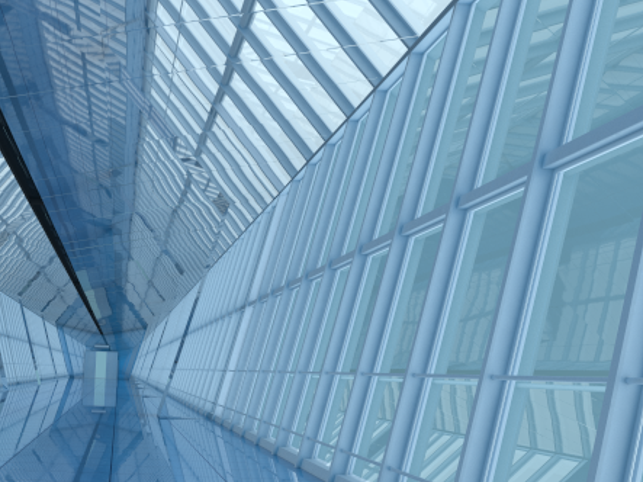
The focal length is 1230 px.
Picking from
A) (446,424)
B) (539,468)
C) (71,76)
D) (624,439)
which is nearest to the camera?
(624,439)

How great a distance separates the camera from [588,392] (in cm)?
2740

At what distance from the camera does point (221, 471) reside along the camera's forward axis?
12.5 meters

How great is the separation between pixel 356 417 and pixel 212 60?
381 cm

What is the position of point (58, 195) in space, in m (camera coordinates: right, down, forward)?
(-4.37, -0.73, 20.48)

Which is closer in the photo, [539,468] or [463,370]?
[463,370]

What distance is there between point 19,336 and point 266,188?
134ft

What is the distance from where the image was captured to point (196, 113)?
15.5 meters

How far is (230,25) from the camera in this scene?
11429 millimetres

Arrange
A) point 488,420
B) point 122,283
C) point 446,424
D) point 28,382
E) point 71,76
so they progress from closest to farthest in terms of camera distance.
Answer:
point 488,420 → point 71,76 → point 446,424 → point 122,283 → point 28,382

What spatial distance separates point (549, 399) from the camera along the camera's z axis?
84.7 feet

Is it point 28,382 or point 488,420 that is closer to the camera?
point 488,420

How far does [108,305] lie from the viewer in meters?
59.6

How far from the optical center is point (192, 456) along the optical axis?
14.4 m

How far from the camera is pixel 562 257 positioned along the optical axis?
91.1 feet

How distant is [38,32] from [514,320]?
16.2 feet

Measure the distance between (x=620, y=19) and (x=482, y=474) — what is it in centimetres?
2926

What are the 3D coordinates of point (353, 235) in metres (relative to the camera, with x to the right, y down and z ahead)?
(0.61, -0.16, 25.38)

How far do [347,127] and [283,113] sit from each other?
1.59 metres

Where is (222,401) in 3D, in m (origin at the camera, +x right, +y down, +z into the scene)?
(-1.99, 3.06, 25.33)

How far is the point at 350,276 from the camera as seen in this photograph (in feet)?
45.0

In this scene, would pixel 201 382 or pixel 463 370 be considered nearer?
pixel 463 370

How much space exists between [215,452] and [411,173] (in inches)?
202
